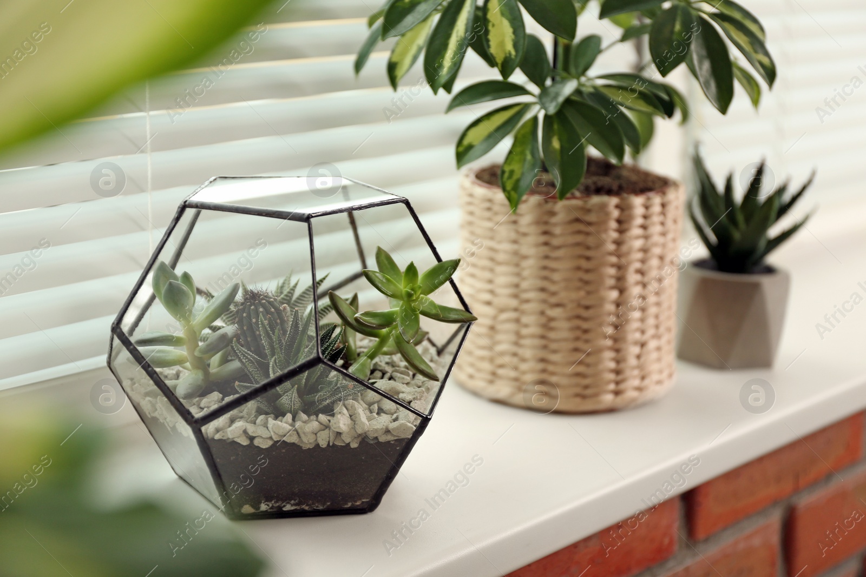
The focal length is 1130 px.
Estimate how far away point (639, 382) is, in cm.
83.9
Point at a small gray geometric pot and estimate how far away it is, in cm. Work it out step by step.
Position in the image: (731, 316)
Edges: (680, 324), (785, 308)
Size in the image = sqrt((785 - 680)^2 + (324 - 308)^2) = 106 px
True size: about 8.7 cm
Depth = focal length * true size / size in the image = 1130 * 8.7 / 106 = 92.7 cm
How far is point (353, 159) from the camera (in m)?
0.91
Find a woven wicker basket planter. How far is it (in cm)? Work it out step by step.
Position in the image: (571, 297)
Edges: (527, 408), (610, 196)
Size in the image = sqrt((610 - 527)^2 + (408 - 196)^2) = 228 px
True size: about 16.4 cm
Depth = focal length * true size / size in the image = 1130 * 16.4 / 228 = 81.3 cm
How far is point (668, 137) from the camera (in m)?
1.13
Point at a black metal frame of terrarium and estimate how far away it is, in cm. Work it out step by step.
Position in the image: (261, 389)
Edges: (276, 516), (279, 177)
Size in the image = sqrt((279 - 276)^2 + (516 - 177)^2) = 339 px
True size: about 20.6 cm
Depth = focal length * true size / size in the image = 1130 * 20.6 / 339 = 68.7 cm
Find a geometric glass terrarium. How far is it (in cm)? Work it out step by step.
Position in the image: (290, 343)
Edges: (207, 496), (371, 187)
Size in the image = sqrt((371 - 207)^2 + (496 - 187)^2) = 350 px
True size: about 21.0 cm
Depth = focal length * true size / size in the image = 1130 * 21.0 / 350 = 67.8 cm
